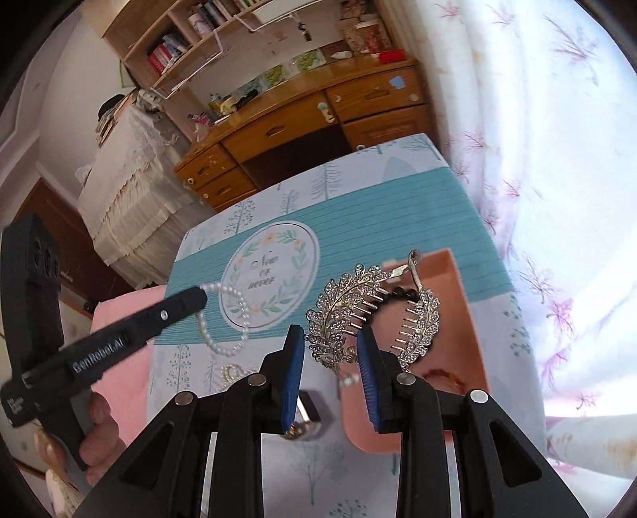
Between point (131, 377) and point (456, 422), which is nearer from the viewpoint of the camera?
point (456, 422)

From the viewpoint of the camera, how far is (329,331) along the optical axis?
13.0cm

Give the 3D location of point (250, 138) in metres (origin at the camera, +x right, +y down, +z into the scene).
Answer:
(-0.327, -0.564, 0.869)

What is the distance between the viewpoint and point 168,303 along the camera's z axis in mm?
134

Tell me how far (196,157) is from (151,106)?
47.6 centimetres

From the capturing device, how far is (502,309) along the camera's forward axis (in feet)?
0.711

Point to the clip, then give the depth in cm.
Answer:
[330,314], 13.2 cm

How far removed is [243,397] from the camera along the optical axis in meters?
0.067

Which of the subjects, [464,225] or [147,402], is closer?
[464,225]

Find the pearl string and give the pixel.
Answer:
(226, 318)

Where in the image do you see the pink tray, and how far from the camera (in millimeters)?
[457,287], 217 millimeters

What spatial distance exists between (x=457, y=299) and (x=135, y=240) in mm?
1851

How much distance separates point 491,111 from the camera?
0.276 metres

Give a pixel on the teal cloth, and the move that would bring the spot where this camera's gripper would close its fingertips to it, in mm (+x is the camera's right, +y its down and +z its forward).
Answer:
(398,207), offset (102, -136, 216)

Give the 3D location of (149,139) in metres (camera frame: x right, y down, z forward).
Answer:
(-0.963, -0.725, 0.895)

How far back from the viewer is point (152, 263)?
4.997 ft

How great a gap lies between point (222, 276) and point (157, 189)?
1008 millimetres

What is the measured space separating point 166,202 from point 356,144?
3.308ft

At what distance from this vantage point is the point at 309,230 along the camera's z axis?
0.400 m

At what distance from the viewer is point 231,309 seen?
1.275 ft

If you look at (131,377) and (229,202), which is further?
(229,202)
